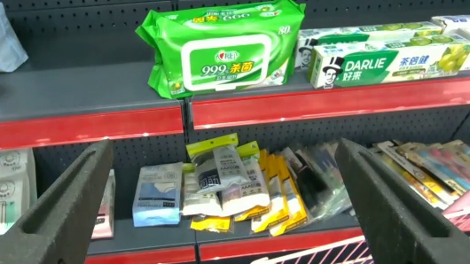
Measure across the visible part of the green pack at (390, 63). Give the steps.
Real size ≈ 5.8 cm
Opposite edges: (389, 41), (392, 81)
Apparent size = √((392 - 389)² + (81 - 41)²) = 40 px
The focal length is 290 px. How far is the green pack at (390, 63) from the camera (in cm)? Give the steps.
Distance = focal length × real size / apparent size = 290 × 5.8 / 40 = 42.0 cm
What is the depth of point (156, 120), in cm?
42.5
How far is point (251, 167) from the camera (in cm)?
79.3
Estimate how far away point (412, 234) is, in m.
0.079
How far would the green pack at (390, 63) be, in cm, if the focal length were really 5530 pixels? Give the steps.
Distance = focal length × real size / apparent size = 5530 × 5.8 / 40 = 801.9 cm
